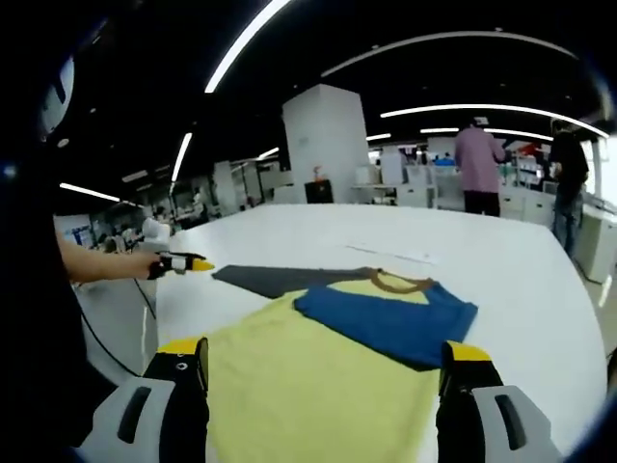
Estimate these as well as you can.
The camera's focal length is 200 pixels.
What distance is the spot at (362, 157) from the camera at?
3.260 m
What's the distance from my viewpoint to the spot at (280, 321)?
0.326 m
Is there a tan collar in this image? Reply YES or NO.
YES
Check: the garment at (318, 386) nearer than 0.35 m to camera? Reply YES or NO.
YES
